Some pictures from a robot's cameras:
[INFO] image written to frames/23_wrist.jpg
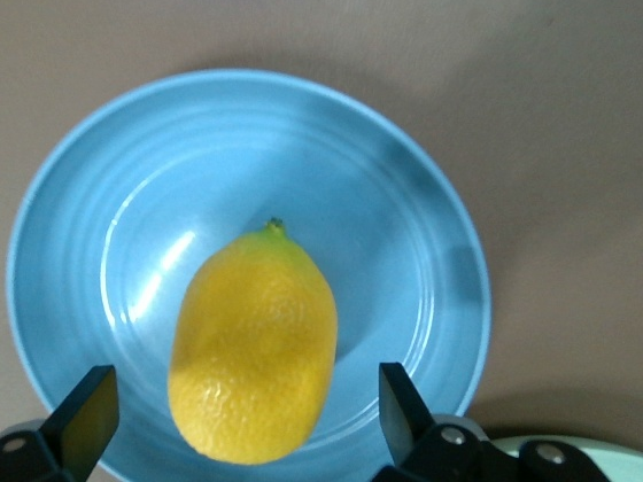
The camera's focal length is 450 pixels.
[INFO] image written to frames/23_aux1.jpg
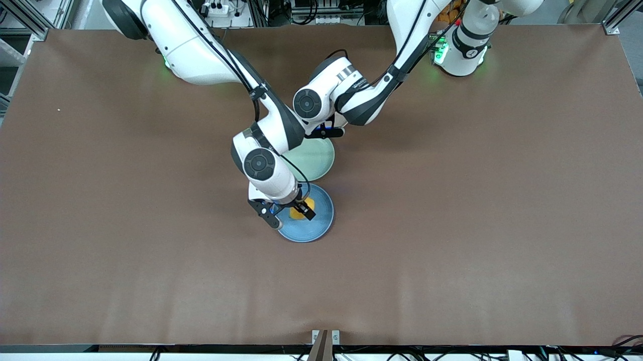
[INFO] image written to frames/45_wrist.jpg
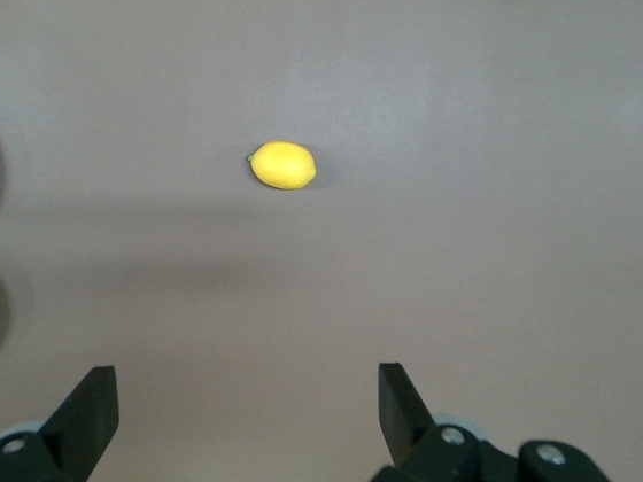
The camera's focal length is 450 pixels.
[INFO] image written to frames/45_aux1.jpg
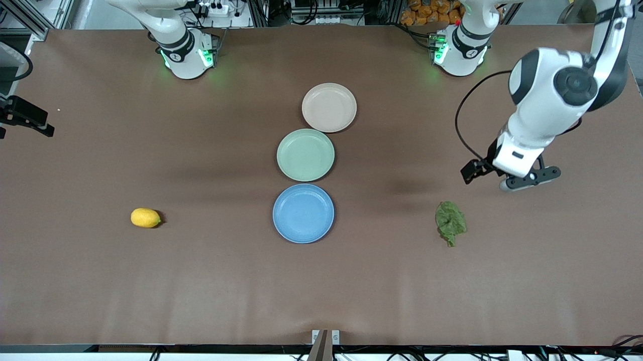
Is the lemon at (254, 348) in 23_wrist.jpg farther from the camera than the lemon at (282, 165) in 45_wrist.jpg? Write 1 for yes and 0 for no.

0

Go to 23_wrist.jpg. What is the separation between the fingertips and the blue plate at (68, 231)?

around 9.5 cm

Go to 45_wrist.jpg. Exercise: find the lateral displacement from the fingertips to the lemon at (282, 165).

right 2.1 cm

